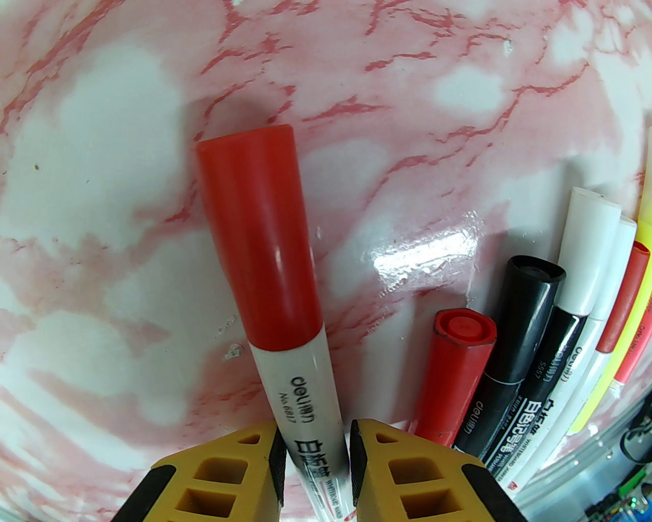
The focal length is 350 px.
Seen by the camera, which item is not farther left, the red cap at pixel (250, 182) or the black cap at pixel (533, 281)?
the black cap
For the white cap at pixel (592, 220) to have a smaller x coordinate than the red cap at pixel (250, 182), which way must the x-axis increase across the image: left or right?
left
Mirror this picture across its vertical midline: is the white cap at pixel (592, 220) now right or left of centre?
left
